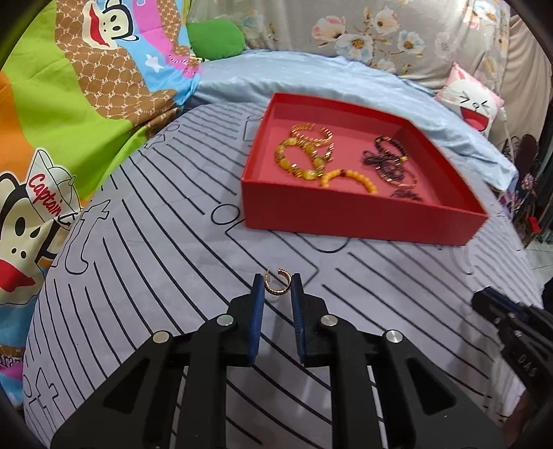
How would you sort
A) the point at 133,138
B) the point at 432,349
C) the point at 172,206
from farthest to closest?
the point at 133,138 > the point at 172,206 > the point at 432,349

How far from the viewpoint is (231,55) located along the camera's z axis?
31.14 inches

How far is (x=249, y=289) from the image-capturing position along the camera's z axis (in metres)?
0.14

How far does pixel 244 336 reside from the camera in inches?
2.79

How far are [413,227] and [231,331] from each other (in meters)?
0.16

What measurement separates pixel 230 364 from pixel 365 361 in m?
0.05

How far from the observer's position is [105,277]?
129 millimetres

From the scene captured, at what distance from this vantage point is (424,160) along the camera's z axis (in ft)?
0.82

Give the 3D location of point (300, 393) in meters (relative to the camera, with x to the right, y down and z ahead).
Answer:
(0.014, 0.100, 0.096)

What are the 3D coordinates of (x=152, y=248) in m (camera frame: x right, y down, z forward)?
(-0.102, 0.020, 0.152)

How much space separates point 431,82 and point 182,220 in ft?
4.77

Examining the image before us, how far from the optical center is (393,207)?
0.14m

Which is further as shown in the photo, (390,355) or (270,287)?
(270,287)

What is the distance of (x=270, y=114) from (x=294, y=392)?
0.30 m

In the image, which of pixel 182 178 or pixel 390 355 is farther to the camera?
pixel 182 178

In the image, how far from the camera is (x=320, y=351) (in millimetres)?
65

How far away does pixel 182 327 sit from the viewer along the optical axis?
0.12m
